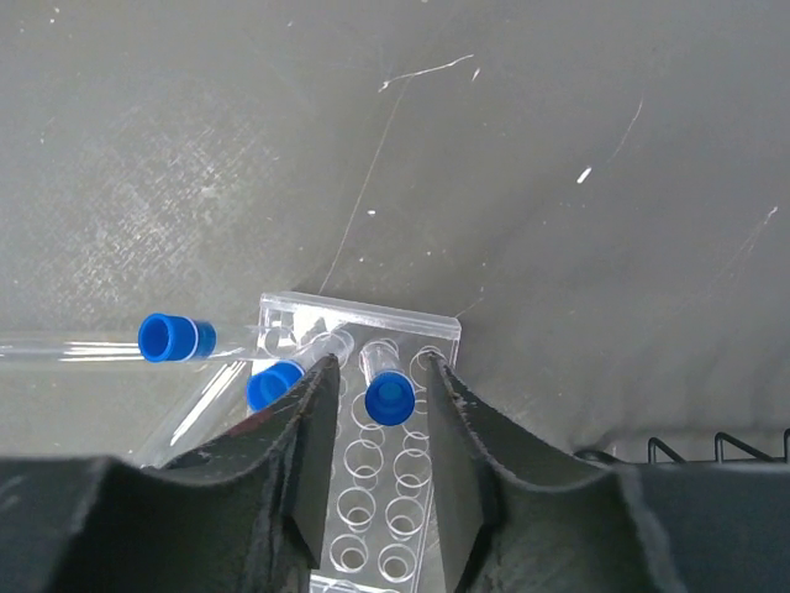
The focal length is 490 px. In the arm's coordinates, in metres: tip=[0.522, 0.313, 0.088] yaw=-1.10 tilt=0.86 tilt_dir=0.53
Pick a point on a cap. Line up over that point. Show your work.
Cap: pixel (390, 392)
Going straight down, the gripper lands at: (382, 366)
Error right in the image ~ 0.003 m
Error up in the image ~ -0.003 m
Image right, in the arm's axes = (cos(yaw), sin(yaw)) = (cos(-1.10), sin(-1.10)) = (0.454, -0.891)
Image up, in the arm's axes = (-sin(yaw), cos(yaw)) = (0.891, 0.454)
Move = error right * image right + error up * image up = 0.003 * (0.454, -0.891) + (-0.003) * (0.891, 0.454) = (-0.001, -0.004) m
New position = tip + move = (0.522, 0.313) + (-0.001, -0.004) = (0.521, 0.309) m
Distance to move = sqrt((-0.001)**2 + (-0.004)**2) = 0.004 m
Lined up already (within 0.02 m)? 0.004 < 0.02, so yes
